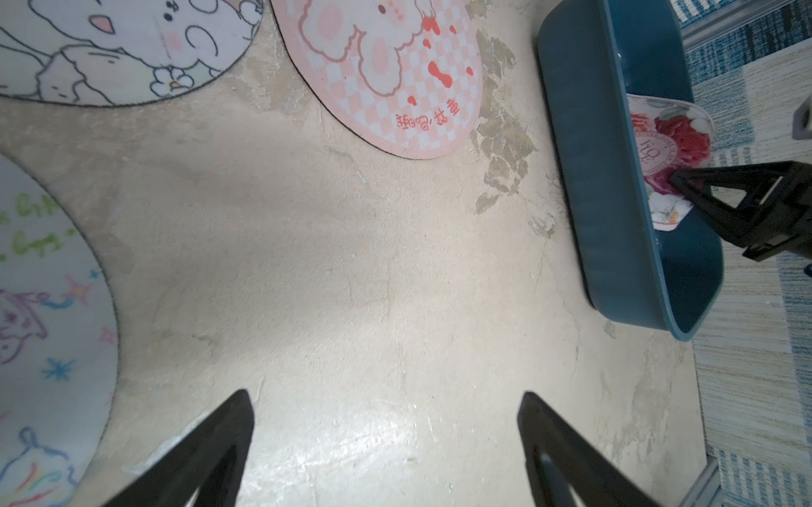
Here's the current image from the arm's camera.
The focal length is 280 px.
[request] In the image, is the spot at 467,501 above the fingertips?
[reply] No.
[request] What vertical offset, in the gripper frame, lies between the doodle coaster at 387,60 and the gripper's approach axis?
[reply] 10.7 centimetres up.
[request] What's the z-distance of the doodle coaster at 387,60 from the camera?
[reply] 19.6 centimetres.
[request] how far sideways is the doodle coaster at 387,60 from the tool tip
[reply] 0.4 centimetres to the left.
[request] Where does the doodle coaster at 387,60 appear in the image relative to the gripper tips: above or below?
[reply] Above.
